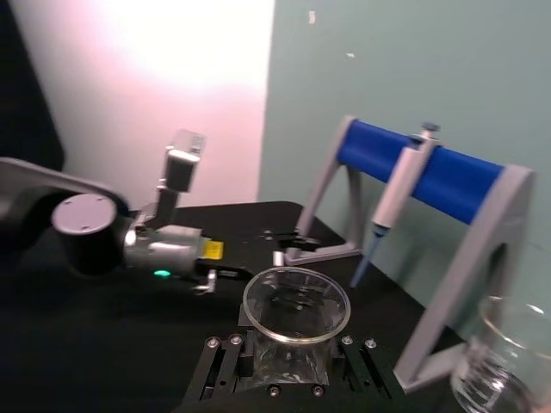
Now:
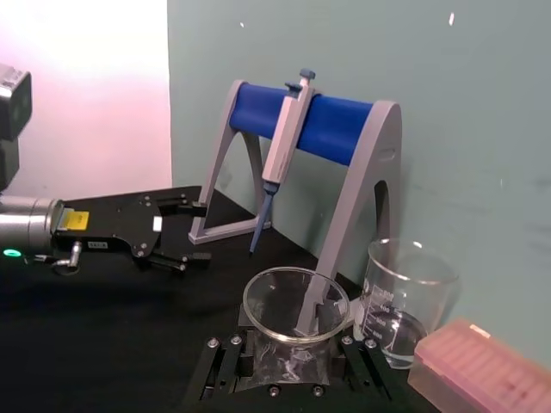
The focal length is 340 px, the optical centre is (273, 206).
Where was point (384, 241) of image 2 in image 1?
[495, 299]
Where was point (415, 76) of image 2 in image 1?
[549, 135]
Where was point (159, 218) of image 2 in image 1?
[278, 253]
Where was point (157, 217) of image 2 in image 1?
[276, 251]
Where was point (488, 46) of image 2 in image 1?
out of view
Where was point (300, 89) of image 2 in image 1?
[422, 141]
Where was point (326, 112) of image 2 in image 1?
[448, 166]
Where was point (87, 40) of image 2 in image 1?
[201, 60]
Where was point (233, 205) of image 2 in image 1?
[324, 227]
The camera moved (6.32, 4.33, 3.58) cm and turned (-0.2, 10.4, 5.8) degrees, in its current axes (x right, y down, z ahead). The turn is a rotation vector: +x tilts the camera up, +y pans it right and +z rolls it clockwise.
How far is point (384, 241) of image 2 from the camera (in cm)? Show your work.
Match in image 1: (495, 299)
Lens distortion: small
Corrected for the turn = (495, 299) rotated by (0.2, -10.4, -5.8) degrees = (423, 271)
Disparity in x = 423 - 384 = 39 px
Pixels from centre = 423 - 273 = 150 px
Depth = (focal length × move right - pixels from centre × move ahead) / disparity = (340 × 6.32 - 150 × 3.58) / 39 = (2148.8 - 537) / 39 = 1611.8 / 39 = 41.3 cm
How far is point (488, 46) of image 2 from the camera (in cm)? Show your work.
Match in image 1: out of view, so can't triangulate
Estimated depth ≈ 32.9 cm
